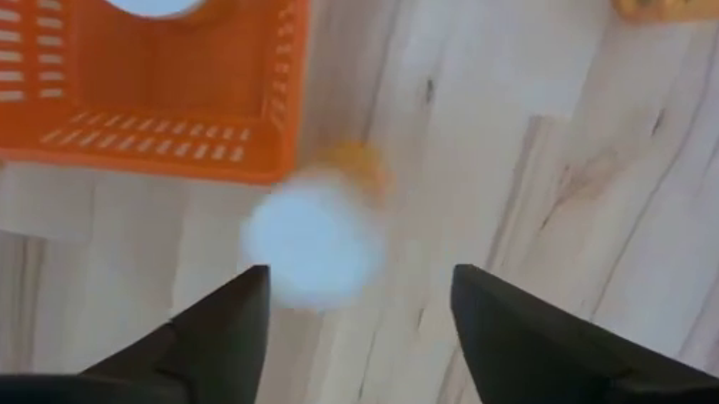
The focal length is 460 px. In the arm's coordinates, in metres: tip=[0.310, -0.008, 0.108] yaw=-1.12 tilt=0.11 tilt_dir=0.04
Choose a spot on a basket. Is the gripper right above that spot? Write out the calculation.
Basket: at (124, 64)
Spot straight below the gripper: (329, 177)
Offset right in the picture ≈ -0.091 m
Offset up in the picture ≈ 0.052 m
Picture right, in the arm's axes = (cos(yaw), sin(yaw)) = (cos(-1.12), sin(-1.12)) = (0.436, -0.900)
Picture up, in the arm's axes = (-sin(yaw), cos(yaw)) = (0.900, 0.436)
Move = offset right × picture right + offset up × picture up = -0.091 × (0.436, -0.900) + 0.052 × (0.900, 0.436) = (0.007, 0.105) m
Goal = tip + move = (0.310, -0.008) + (0.007, 0.105) = (0.317, 0.097) m
Distance to move = √(0.007² + 0.105²) = 0.105 m
Lined up (within 0.02 m)? 0.105 ≥ 0.02, so no
